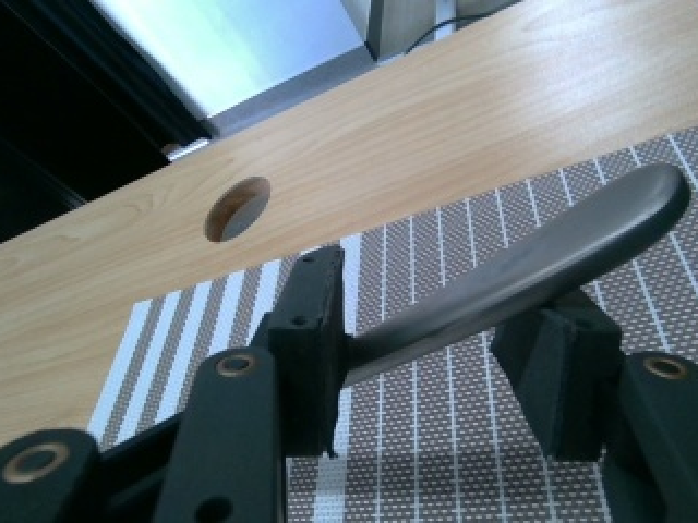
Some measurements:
**Question:** What's the z-distance of the surface at column 574, row 404 from the camera in cm? Return JSON.
**Answer:** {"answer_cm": 7.5}

**Question:** What's the z-distance of the surface at column 66, row 323 from the camera in cm? Return JSON.
**Answer:** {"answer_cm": 31.4}

**Question:** What's the z-distance of the surface at column 655, row 105 from the camera in cm? Return JSON.
**Answer:** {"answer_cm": 17.3}

